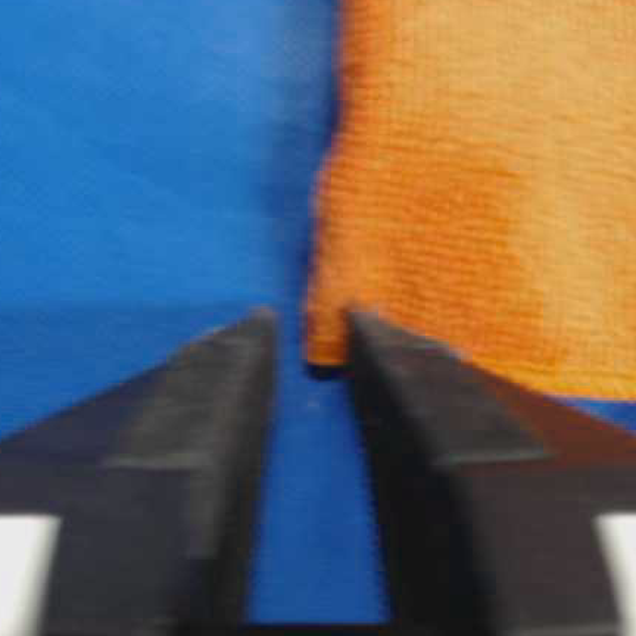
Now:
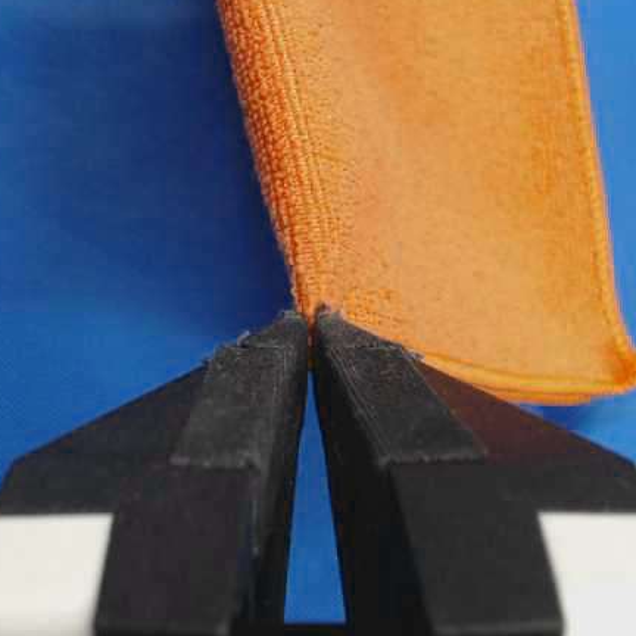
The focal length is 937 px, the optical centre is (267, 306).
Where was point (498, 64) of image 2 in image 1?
out of view
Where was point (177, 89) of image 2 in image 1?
out of view
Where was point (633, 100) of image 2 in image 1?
out of view
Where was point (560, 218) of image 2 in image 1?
out of view
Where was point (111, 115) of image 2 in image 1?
out of view
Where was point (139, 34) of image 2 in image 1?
out of view
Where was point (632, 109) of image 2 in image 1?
out of view
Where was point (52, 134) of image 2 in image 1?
out of view
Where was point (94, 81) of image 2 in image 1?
out of view
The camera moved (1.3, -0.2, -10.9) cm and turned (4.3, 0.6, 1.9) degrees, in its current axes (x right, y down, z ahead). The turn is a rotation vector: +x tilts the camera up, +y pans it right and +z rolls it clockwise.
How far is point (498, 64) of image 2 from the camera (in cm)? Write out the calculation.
Same point in image 1: out of view, so can't triangulate
Depth by eye ~ 26.8 cm
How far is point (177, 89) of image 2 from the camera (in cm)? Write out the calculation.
Same point in image 1: out of view, so can't triangulate
Depth by eye ~ 27.8 cm
